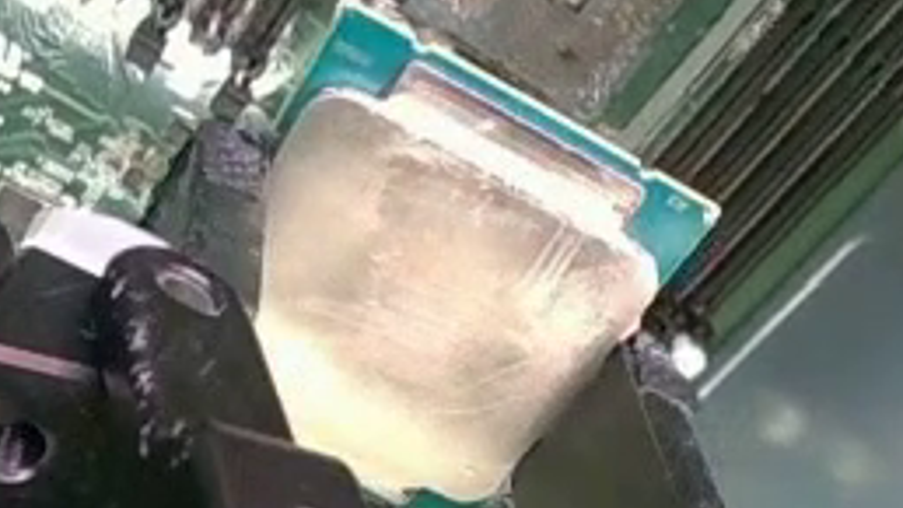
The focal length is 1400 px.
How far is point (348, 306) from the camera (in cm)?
14.7
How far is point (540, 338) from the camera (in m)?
0.149
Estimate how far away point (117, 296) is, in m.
0.112
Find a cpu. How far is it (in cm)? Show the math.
Position in the image: (439, 271)
Edge pixels: (262, 185), (587, 371)
Size in pixels = √((587 − 262)² + (371 − 185)²) = 374 px
Physical size ≈ 4.1 cm
Depth = focal length × physical size ÷ size in pixels = 1400 × 4.1 ÷ 374 = 15.3 cm
